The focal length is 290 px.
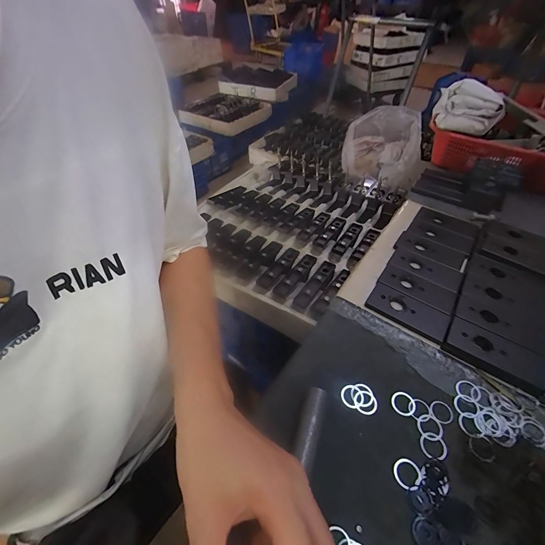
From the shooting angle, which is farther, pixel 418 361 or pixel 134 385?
pixel 418 361

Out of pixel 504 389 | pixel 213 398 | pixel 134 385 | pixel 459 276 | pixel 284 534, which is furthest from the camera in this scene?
pixel 459 276

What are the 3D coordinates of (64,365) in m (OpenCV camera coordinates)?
(-0.169, 0.076, 0.235)

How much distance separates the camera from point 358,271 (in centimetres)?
46.1

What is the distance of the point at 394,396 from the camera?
13.15 inches

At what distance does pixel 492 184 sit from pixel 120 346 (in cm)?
67.0

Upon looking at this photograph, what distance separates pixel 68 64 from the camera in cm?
18.7

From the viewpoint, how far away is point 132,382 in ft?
0.95

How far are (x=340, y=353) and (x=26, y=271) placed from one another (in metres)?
0.32

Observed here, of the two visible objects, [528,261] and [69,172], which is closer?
[69,172]

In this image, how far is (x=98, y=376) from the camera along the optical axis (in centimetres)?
26.1

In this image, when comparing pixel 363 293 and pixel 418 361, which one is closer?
pixel 418 361

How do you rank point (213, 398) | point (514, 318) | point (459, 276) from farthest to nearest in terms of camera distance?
1. point (459, 276)
2. point (514, 318)
3. point (213, 398)

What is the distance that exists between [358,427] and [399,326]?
149mm

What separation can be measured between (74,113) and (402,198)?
0.81m

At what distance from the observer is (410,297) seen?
41.8cm

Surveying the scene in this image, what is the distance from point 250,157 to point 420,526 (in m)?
1.41

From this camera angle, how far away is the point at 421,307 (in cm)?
40.7

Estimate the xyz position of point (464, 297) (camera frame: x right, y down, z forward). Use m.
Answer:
(0.272, 0.035, 0.413)

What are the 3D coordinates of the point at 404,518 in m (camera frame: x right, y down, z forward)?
(0.118, 0.219, 0.259)

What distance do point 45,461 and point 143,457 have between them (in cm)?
15.8

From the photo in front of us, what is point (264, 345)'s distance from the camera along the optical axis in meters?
0.76

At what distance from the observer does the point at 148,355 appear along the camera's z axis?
11.37 inches
